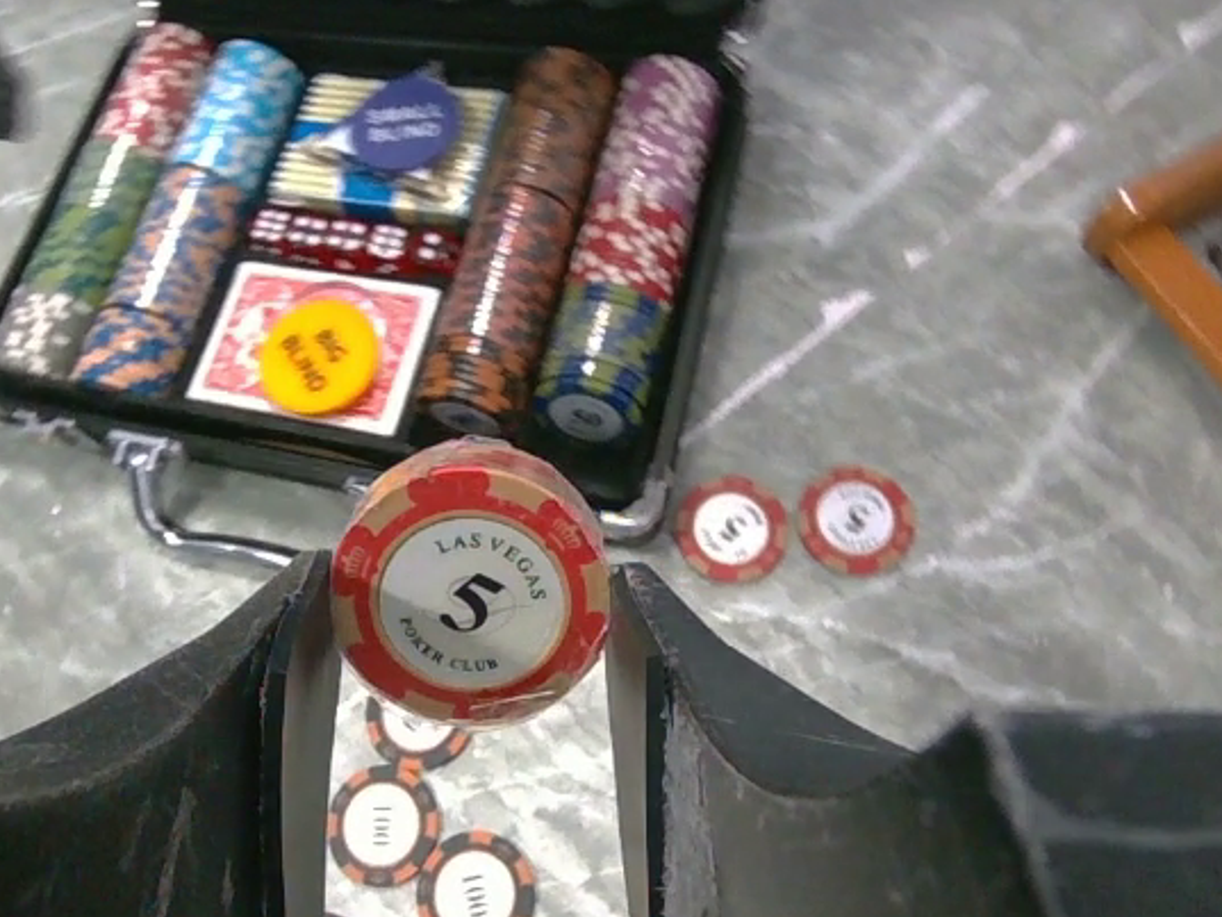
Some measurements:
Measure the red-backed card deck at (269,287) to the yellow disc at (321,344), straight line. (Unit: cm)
Looks like 4.7 centimeters.
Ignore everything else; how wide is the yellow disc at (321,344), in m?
Around 0.047 meters across.
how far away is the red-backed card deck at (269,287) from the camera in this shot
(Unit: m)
It's 0.408 meters away.
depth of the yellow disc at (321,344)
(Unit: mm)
Around 381 millimeters.
